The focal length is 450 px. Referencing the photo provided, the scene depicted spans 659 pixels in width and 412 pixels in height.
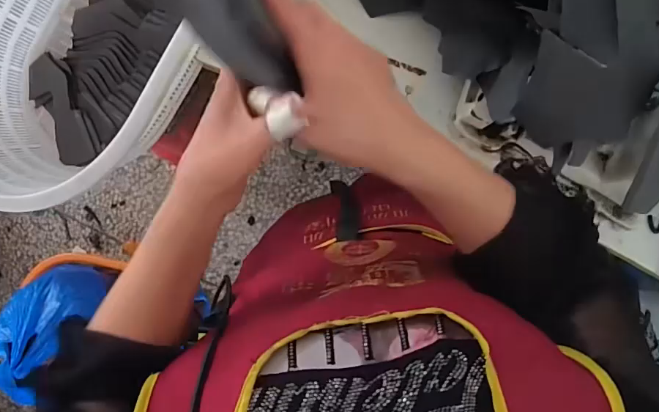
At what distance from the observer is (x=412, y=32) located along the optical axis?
576 millimetres

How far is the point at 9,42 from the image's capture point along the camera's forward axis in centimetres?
61.6

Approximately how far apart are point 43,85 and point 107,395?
60.9 cm

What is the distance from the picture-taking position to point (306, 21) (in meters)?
0.26

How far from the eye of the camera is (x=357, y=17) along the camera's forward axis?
1.921 feet

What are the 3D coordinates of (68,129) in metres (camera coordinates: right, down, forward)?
(-0.448, -0.127, 0.677)

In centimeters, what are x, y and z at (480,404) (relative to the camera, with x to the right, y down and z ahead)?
(8.4, 10.1, 20.7)

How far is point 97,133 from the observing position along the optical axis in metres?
0.68

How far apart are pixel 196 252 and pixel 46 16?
26.55 inches

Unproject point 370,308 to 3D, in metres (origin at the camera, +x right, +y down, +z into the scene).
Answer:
(0.027, 0.062, 0.271)

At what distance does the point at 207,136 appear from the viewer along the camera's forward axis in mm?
281

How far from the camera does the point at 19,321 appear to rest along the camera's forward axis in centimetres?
79.3

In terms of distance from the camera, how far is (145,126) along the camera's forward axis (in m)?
0.46

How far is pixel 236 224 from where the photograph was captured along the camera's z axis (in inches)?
50.38
